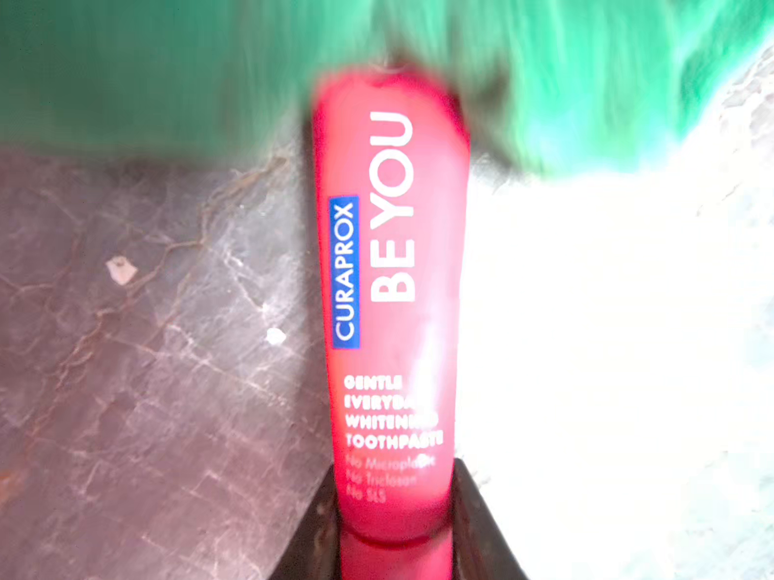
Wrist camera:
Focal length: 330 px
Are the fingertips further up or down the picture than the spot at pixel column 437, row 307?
Down

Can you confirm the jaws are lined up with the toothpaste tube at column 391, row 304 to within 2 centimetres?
No

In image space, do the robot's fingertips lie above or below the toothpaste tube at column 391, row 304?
Below

